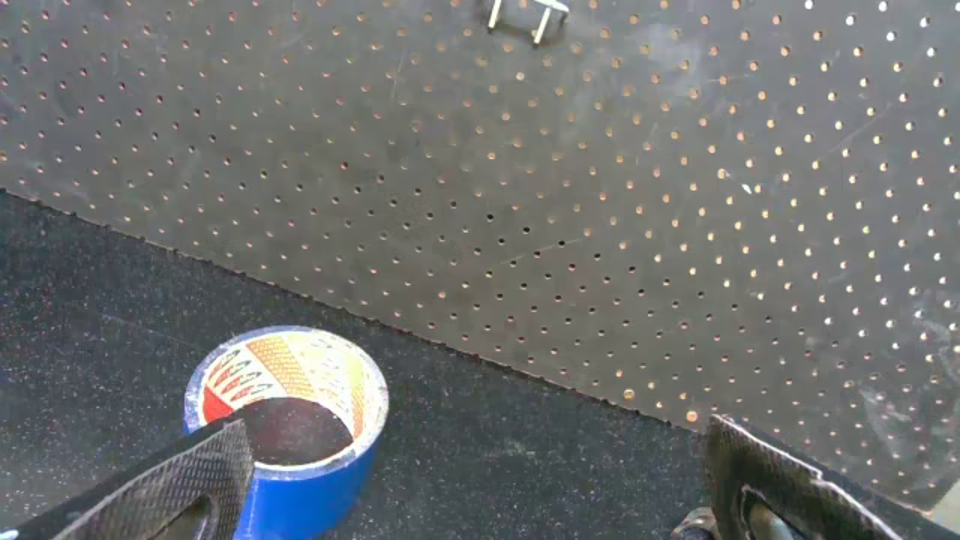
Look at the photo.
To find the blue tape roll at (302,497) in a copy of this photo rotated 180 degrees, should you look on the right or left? Right
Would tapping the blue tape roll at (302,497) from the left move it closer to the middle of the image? Yes
